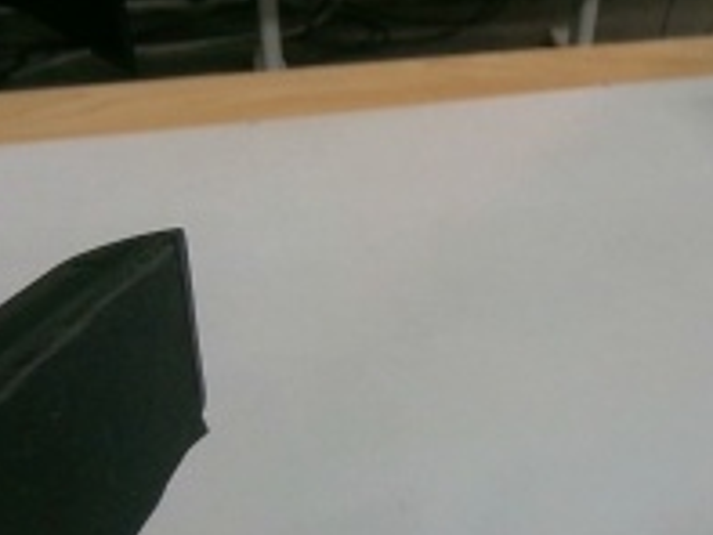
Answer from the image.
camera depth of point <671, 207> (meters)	0.341
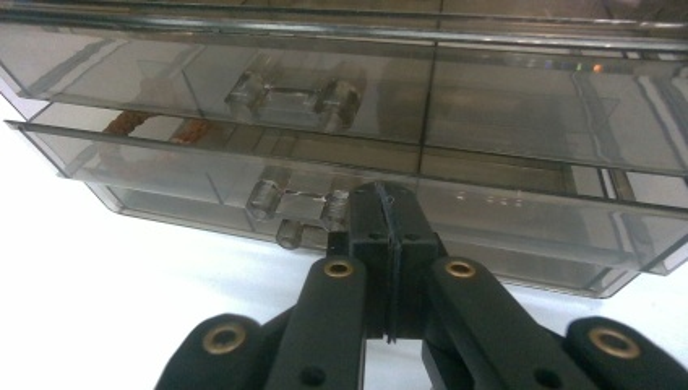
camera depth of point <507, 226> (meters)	0.095
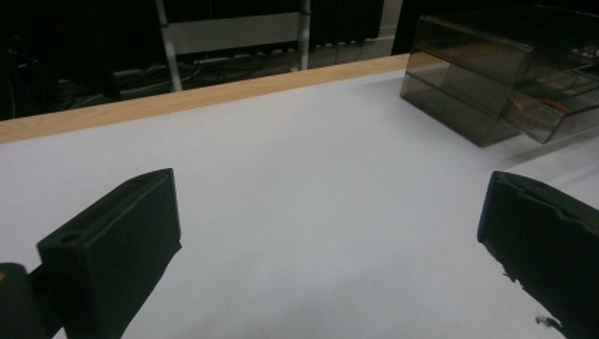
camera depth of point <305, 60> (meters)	1.837
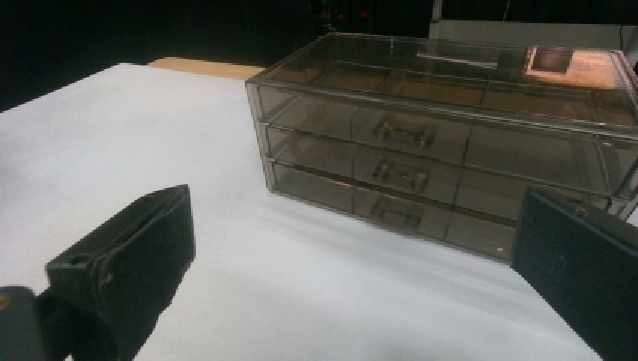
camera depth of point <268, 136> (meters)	0.256
